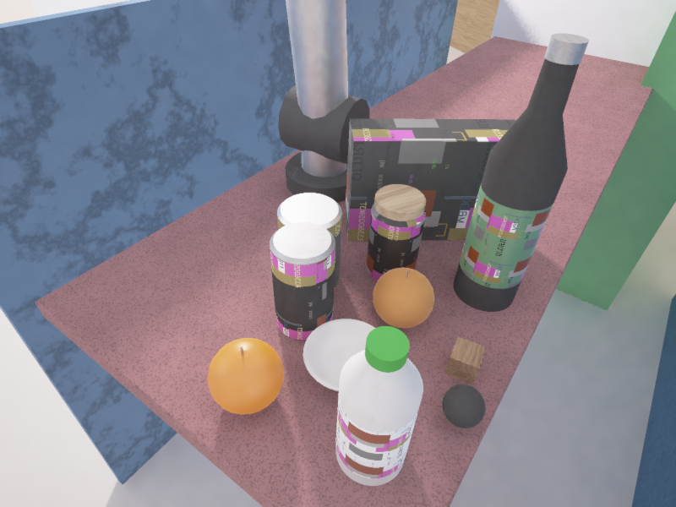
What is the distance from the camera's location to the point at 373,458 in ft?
1.150

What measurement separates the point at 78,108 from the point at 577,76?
1202 mm

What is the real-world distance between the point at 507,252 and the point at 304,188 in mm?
332

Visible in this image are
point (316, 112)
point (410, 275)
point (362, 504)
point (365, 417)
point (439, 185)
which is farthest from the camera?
point (316, 112)

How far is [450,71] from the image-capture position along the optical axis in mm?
1207

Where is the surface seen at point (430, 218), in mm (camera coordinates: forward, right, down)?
(618, 129, -49)

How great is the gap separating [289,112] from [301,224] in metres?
0.261

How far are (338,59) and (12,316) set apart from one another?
0.619 m

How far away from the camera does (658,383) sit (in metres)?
1.313

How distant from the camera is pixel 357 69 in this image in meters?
1.183

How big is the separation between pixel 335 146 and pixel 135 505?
96.8 centimetres

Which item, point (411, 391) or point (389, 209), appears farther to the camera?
point (389, 209)

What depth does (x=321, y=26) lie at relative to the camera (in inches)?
21.37

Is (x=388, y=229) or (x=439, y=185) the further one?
(x=439, y=185)

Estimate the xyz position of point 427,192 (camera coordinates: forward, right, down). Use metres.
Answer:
(0.589, 0.118, -0.081)

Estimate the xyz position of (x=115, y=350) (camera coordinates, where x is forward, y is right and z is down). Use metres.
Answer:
(0.483, -0.242, 0.105)

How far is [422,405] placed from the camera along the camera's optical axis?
0.444 m

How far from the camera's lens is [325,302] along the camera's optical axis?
0.471m

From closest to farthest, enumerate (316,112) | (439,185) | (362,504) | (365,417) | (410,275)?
(365,417) < (362,504) < (410,275) < (439,185) < (316,112)

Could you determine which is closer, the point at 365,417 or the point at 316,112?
the point at 365,417

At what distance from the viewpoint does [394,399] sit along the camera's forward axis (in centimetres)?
31.2

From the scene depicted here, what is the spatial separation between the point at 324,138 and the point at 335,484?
1.463ft

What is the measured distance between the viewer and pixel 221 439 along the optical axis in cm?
41.1
